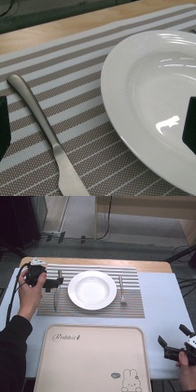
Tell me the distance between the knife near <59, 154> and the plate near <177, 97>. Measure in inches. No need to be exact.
About 6 in
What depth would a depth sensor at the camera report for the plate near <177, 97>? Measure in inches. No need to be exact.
About 10 in
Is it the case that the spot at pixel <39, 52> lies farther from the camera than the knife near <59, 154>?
Yes
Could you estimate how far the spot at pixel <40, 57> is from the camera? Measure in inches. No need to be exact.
About 11 in
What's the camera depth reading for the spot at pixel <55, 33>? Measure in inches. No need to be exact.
About 13 in
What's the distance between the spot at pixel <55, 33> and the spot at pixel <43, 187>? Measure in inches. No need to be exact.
About 10 in
